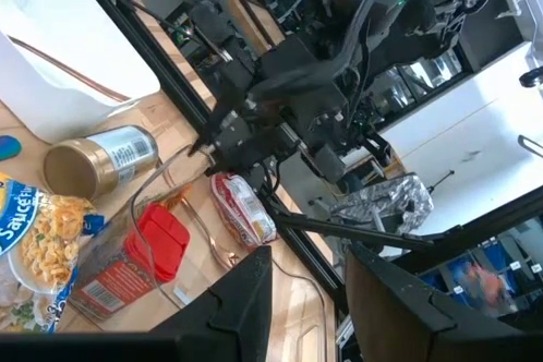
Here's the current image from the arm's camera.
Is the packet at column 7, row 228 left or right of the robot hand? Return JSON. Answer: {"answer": "left"}
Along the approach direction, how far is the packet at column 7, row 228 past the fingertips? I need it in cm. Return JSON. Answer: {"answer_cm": 10.6}
